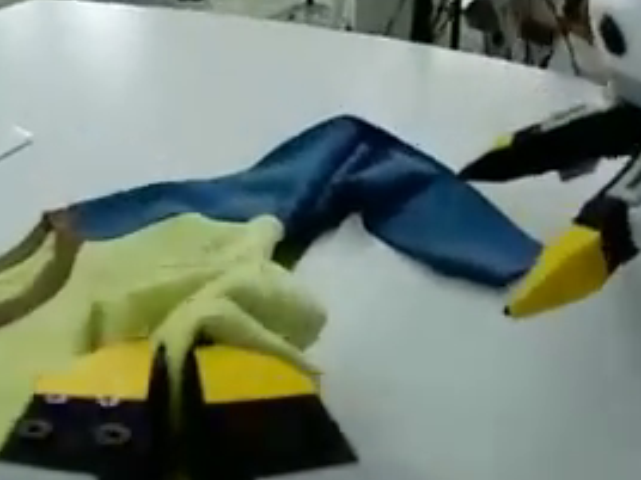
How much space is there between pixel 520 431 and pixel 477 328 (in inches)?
2.79

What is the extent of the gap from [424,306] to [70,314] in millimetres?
203

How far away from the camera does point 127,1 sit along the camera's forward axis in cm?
238.6

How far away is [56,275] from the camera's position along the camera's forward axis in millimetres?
279

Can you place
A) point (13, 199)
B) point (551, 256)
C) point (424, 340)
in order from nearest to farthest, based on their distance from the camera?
point (551, 256) → point (424, 340) → point (13, 199)

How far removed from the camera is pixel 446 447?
0.734ft

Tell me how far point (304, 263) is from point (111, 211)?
0.141 metres

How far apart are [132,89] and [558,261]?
1.549 ft

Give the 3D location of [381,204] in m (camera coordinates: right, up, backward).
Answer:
(0.043, 0.023, -0.350)

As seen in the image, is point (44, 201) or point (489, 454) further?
point (44, 201)

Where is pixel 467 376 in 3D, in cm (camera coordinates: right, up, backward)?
(8.2, -7.4, -25.7)

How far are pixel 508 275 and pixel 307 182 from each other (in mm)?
149

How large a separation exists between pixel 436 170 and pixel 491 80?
249 millimetres

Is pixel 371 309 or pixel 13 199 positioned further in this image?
pixel 13 199

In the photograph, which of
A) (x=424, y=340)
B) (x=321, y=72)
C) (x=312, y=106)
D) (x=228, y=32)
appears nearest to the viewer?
(x=424, y=340)

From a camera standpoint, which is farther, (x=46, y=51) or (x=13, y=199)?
(x=46, y=51)

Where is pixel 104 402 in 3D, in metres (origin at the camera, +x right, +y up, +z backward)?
(-0.036, -0.031, -0.082)

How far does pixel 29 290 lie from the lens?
0.874ft

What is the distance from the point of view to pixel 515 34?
6.043 feet

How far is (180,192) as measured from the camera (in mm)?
356

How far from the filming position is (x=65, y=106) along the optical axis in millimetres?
476

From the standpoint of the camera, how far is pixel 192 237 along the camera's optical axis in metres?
0.299

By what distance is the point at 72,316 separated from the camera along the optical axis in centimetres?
25.9
